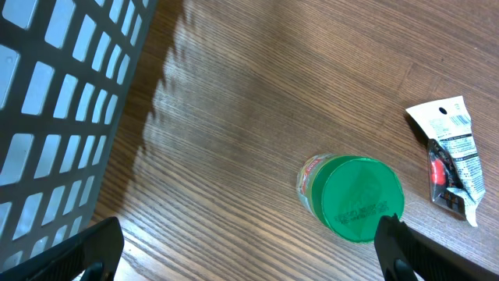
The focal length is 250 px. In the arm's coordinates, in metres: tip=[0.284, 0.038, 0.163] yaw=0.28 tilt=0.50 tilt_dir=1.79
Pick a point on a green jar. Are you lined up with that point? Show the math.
Green jar: pixel (348, 190)
Going straight down, the gripper lands at: (242, 180)
Offset right in the picture: about 0.080 m
Offset up in the picture: about 0.002 m
Picture right, in the arm's axes = (cos(yaw), sin(yaw)) = (cos(0.28), sin(0.28)) = (0.961, 0.276)
Picture up, in the arm's axes = (-sin(yaw), cos(yaw)) = (-0.276, 0.961)
Move = offset right * picture right + offset up * picture up = 0.080 * (0.961, 0.276) + 0.002 * (-0.276, 0.961) = (0.076, 0.024) m
Target = tip + move = (0.284, 0.038) + (0.076, 0.024) = (0.360, 0.062) m
Distance to move = sqrt(0.076^2 + 0.024^2) = 0.080 m
Lined up (within 0.02 m)? 0.080 >= 0.02, so no
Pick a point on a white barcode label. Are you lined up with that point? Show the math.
White barcode label: pixel (461, 120)
Going straight down, the gripper lands at: (242, 180)
Offset right in the picture: about 0.235 m
Offset up in the picture: about 0.067 m
Picture right, in the arm's axes = (cos(yaw), sin(yaw)) = (cos(0.28), sin(0.28)) = (0.961, 0.276)
Picture up, in the arm's axes = (-sin(yaw), cos(yaw)) = (-0.276, 0.961)
Move = offset right * picture right + offset up * picture up = 0.235 * (0.961, 0.276) + 0.067 * (-0.276, 0.961) = (0.207, 0.129) m
Target = tip + move = (0.284, 0.038) + (0.207, 0.129) = (0.491, 0.167) m
Distance to move = sqrt(0.207^2 + 0.129^2) = 0.244 m
Lined up (within 0.02 m)? 0.244 >= 0.02, so no
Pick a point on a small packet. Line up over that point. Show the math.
Small packet: pixel (442, 117)
Going straight down, the gripper lands at: (242, 180)
Offset right in the picture: about 0.210 m
Offset up in the picture: about 0.070 m
Picture right, in the arm's axes = (cos(yaw), sin(yaw)) = (cos(0.28), sin(0.28)) = (0.961, 0.276)
Picture up, in the arm's axes = (-sin(yaw), cos(yaw)) = (-0.276, 0.961)
Move = offset right * picture right + offset up * picture up = 0.210 * (0.961, 0.276) + 0.070 * (-0.276, 0.961) = (0.182, 0.125) m
Target = tip + move = (0.284, 0.038) + (0.182, 0.125) = (0.466, 0.163) m
Distance to move = sqrt(0.182^2 + 0.125^2) = 0.221 m
Lined up before the move (within 0.02 m)? 0.221 >= 0.02, so no
